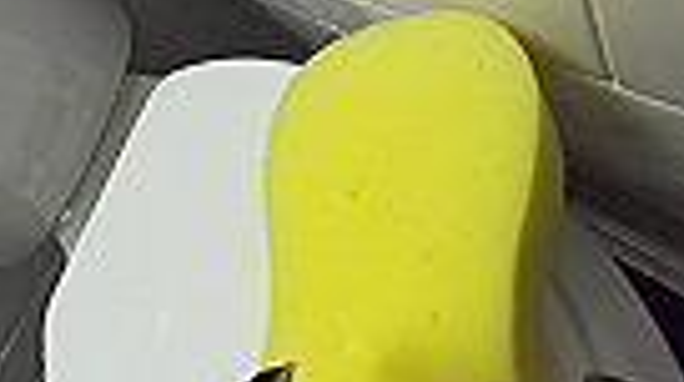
Measured in 3D, the distance from point (47,263) to point (555,334) is 76.6 cm.
Relative to the camera, point (671,52) sits at a depth of 11.6 cm.
In camera coordinates, point (379,248) has a depth of 15.0 cm.
The Euclidean distance from point (379,248) to point (671,52) measures 10.3 cm.
Point (324,354) lies at a distance from point (611,324) of about 12.8 cm.
Looking through the camera, point (324,354) is about 15.2 cm away.
In this image, the depth of point (611,324) is roughly 18.6 cm.
Point (555,334) lies at roughly 17.0 cm from the camera.
